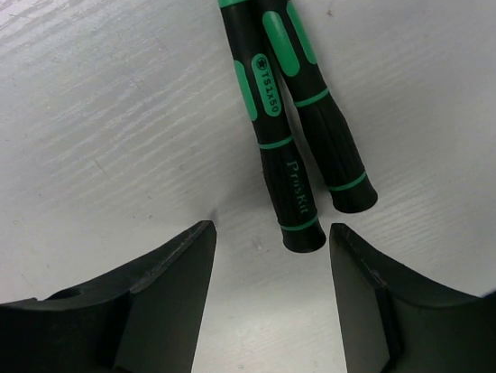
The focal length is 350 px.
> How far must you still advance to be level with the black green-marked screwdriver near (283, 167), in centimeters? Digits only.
0.6
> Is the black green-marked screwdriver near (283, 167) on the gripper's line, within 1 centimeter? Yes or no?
no
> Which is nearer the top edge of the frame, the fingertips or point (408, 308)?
the fingertips
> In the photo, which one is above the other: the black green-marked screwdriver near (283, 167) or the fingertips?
the black green-marked screwdriver near (283, 167)
